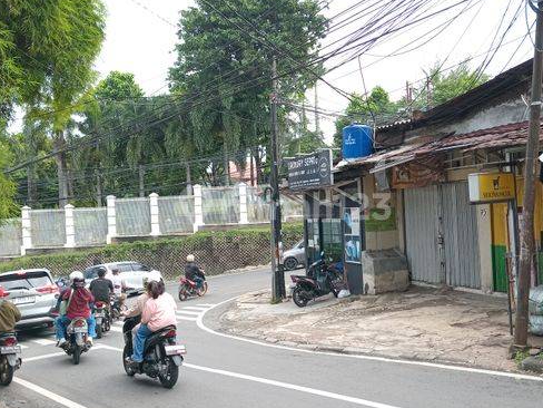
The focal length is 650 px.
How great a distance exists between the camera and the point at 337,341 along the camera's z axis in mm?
11618

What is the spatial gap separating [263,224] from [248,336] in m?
22.5

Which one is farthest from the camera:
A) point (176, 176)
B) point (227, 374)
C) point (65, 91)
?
point (176, 176)

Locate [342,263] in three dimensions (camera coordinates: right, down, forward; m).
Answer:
(1.96, 1.65, 18.00)

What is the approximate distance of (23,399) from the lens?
8.75 meters

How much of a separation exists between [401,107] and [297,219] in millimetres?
9238

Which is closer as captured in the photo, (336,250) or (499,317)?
(499,317)

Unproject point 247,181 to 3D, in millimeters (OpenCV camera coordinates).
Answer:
(-1706, -1632, 46582)

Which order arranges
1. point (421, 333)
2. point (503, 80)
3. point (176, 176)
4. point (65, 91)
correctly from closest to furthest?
point (65, 91)
point (421, 333)
point (503, 80)
point (176, 176)

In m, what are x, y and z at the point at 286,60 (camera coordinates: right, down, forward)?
(0.56, -5.32, 24.23)

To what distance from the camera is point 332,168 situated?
54.1 feet

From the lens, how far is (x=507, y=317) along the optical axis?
11766 millimetres

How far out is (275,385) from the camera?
847 centimetres

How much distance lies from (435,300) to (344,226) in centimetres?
412

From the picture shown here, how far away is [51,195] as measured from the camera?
156ft

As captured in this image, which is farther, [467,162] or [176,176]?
[176,176]

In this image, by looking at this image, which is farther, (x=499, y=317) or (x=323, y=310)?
(x=323, y=310)

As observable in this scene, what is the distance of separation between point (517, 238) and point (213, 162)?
2923cm

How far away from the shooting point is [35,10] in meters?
6.82

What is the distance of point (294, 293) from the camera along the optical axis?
56.2 ft

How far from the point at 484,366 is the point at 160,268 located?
24919 millimetres

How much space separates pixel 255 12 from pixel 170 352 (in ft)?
79.8

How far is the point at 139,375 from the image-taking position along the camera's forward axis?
9.61 metres
